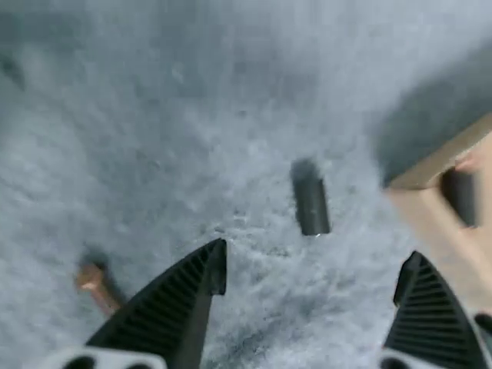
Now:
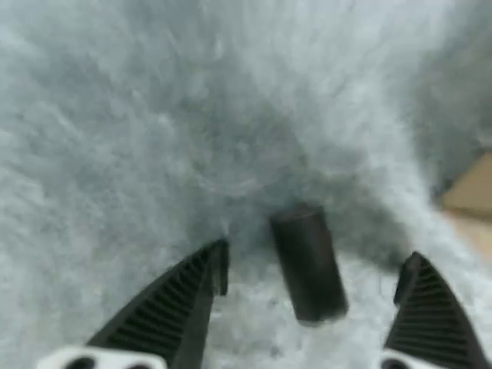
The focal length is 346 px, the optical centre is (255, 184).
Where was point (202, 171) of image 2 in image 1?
[264, 152]
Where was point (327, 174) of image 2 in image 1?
[324, 164]
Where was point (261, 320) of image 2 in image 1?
[281, 232]
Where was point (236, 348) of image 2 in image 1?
[266, 245]
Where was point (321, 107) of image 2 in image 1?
[326, 131]
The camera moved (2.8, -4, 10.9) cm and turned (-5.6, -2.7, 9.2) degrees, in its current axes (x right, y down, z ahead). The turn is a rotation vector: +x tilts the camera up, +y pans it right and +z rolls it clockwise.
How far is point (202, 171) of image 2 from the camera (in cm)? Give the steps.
Same point in image 1: (264, 152)
Lens distortion: small
With the camera's turn undone = (264, 152) rotated by (5.6, 2.7, -9.2) degrees = (272, 115)
Disparity in x = 272 − 202 = 70 px
Pixels from centre = 272 − 255 = 17 px
Depth = (focal length × move right − pixels from centre × move ahead) / disparity = (346 × 2.8 − 17 × 10.9) / 70 = (968.8 − 185.3) / 70 = 783.5 / 70 = 11.2 cm
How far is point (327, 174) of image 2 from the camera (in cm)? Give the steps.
Same point in image 1: (324, 164)
Lens distortion: small
With the camera's turn undone = (324, 164) rotated by (5.6, 2.7, -9.2) degrees = (335, 117)
Disparity in y = 117 − 174 = -57 px
Pixels from centre = 117 − 184 = -67 px
Depth = (focal length × move down − pixels from centre × move ahead) / disparity = (346 × (-4) − (-67) × 10.9) / (-57) = (-1384 − (-730.3)) / (-57) = -653.7 / (-57) = 11.5 cm
